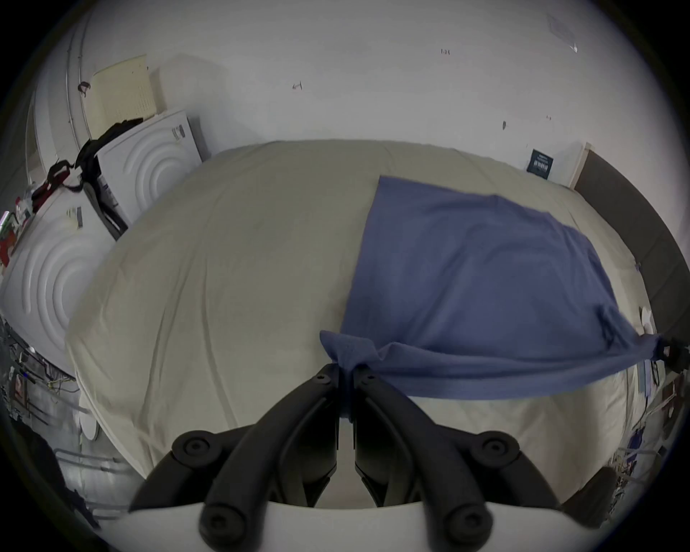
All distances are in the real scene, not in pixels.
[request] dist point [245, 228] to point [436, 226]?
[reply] About 13.1 inches apart.
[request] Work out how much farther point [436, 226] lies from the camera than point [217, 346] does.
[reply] Close to 3.8 inches.
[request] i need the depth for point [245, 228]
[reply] Maybe 13.4 inches.
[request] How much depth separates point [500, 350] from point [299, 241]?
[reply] Looks like 5.2 inches.
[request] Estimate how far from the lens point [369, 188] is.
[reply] That's 16.2 inches.
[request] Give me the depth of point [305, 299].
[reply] I'd estimate 9.6 inches.
